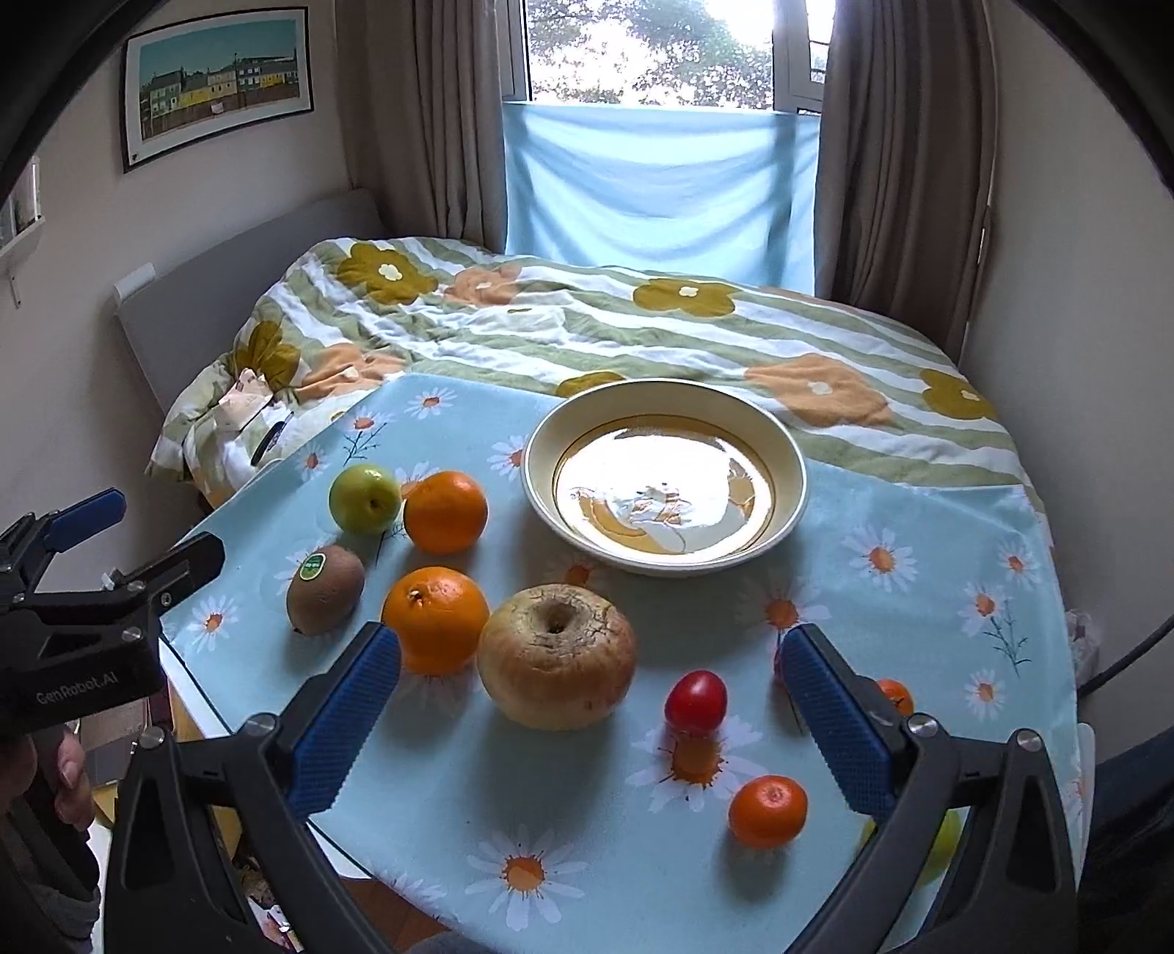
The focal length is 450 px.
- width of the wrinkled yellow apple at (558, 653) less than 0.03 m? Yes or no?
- No.
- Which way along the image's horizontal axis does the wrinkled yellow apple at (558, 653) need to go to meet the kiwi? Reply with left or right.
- Left.
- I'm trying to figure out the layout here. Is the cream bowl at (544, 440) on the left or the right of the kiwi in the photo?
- Right.
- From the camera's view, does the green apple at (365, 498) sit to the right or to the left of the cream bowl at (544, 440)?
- Left.
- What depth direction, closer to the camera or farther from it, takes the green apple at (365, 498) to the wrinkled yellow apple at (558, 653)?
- Closer.
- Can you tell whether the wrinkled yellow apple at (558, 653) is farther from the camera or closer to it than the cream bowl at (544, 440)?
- Closer.
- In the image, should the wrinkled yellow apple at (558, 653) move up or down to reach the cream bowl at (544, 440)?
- Up.
